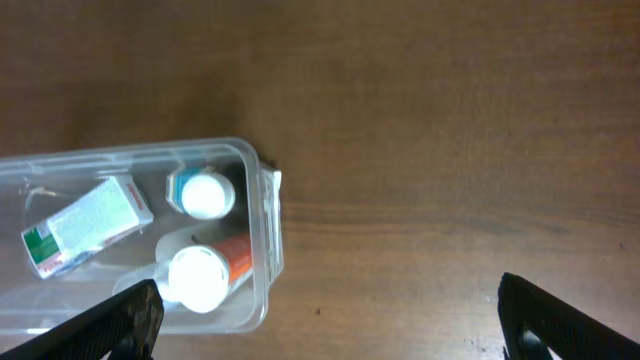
**How far does the camera sit from pixel 67,223 (centimeters)? Leave out the unit.**
31.3

**For this image, is the camera closer to pixel 224,284 or not, when compared with pixel 570,176? Write 1 for yes and 0 for no.**
1

**Pixel 430,304 — depth (centimeters)? Leave out the unit.**
29.5

